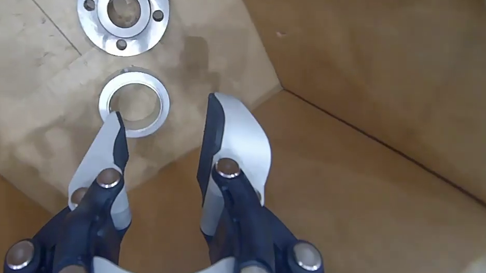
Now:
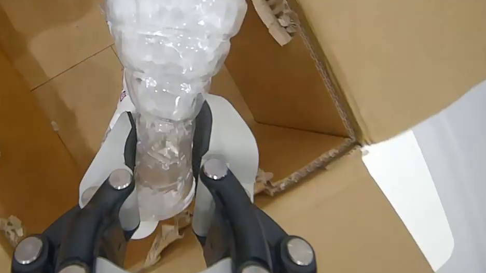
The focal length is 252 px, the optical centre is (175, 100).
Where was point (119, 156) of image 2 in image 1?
moved
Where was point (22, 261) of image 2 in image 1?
on the gripper
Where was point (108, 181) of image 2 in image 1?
on the gripper
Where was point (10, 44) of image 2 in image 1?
out of view
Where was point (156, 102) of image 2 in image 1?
moved
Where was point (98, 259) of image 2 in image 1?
on the gripper
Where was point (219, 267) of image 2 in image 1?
on the gripper
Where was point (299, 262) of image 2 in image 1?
on the gripper
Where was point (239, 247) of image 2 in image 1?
on the gripper
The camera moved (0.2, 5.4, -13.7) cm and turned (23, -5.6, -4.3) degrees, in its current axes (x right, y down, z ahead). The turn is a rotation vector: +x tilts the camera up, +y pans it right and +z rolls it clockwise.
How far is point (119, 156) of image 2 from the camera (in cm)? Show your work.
Same point in image 1: it moved, so can't triangulate
Estimated depth ~ 9.6 cm
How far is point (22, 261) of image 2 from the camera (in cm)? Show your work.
Same point in image 1: it moves with the camera, so can't triangulate
Estimated depth ~ 6.5 cm
